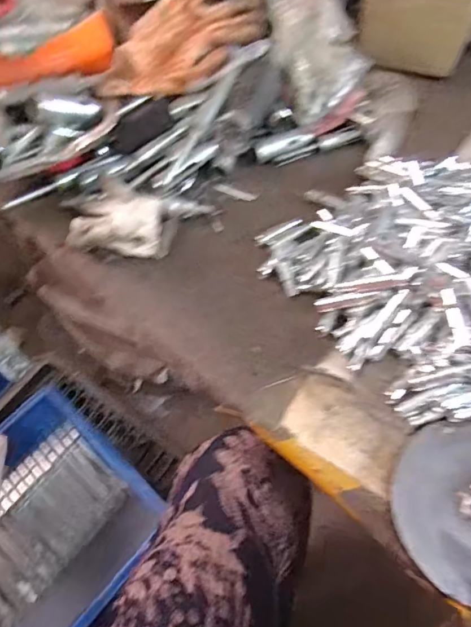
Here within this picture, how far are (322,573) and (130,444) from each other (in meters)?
0.43

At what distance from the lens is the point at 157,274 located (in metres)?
0.42

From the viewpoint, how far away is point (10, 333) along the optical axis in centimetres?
101.4

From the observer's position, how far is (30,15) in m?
0.45

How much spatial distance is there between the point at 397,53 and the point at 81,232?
1.536 ft

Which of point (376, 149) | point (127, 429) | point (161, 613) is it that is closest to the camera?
point (161, 613)

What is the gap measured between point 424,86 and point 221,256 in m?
0.40

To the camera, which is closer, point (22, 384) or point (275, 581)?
point (275, 581)

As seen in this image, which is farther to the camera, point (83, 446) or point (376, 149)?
point (83, 446)

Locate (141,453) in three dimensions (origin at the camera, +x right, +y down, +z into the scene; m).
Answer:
(-0.141, 0.209, 0.665)

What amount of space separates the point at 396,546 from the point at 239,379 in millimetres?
166

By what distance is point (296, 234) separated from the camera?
445mm

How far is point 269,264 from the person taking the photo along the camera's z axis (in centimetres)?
42.2

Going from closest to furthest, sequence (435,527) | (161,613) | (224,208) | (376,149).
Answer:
(435,527) < (161,613) < (224,208) < (376,149)

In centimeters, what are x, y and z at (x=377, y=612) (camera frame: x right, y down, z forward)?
(23.7, 49.9, 73.6)

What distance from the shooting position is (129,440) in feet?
2.23

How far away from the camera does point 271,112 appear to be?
1.660 feet

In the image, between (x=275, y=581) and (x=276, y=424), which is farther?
(x=275, y=581)

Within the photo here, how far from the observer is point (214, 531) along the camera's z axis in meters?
0.40

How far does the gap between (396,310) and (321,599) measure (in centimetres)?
65.2

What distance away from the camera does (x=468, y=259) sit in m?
0.38

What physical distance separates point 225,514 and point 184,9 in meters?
0.53

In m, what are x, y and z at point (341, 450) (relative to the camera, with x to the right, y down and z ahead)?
(0.082, 0.105, 0.342)
